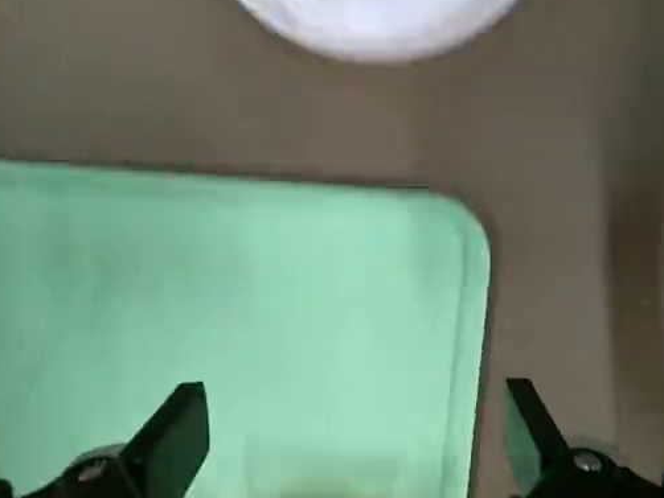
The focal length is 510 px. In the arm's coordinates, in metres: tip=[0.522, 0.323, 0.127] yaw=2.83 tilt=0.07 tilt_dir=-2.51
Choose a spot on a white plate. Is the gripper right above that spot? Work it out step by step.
White plate: at (405, 20)
Going straight down, the gripper lands at: (363, 293)
Gap right in the picture ≈ 0.023 m
Gap up in the picture ≈ 0.143 m
Picture right, in the arm's axes = (cos(yaw), sin(yaw)) = (cos(2.83), sin(2.83)) = (-0.952, 0.307)
Picture up, in the arm's axes = (-sin(yaw), cos(yaw)) = (-0.307, -0.952)
Move = gap right × picture right + gap up × picture up = 0.023 × (-0.952, 0.307) + 0.143 × (-0.307, -0.952) = (-0.066, -0.129) m
New position = tip + move = (0.522, 0.323) + (-0.066, -0.129) = (0.456, 0.194) m
Distance to move = √((-0.066)² + (-0.129)²) = 0.145 m
Lined up (within 0.02 m)? 0.145 ≥ 0.02, so no
